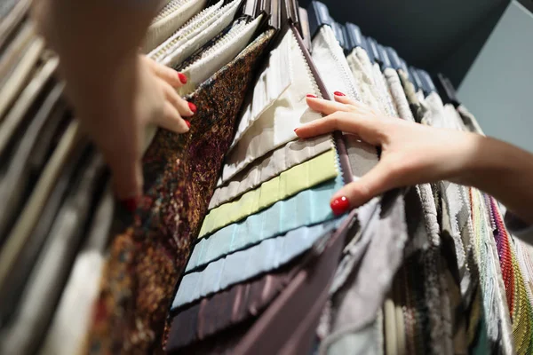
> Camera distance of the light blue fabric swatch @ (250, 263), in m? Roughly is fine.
0.40 m
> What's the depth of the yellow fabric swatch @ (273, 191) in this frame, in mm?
454 mm
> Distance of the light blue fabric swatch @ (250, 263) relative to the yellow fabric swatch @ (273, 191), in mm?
94 mm
